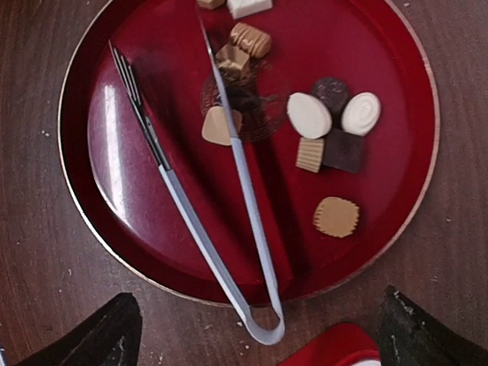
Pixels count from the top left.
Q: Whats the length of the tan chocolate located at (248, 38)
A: About 1.3 inches
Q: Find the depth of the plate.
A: About 9.4 inches
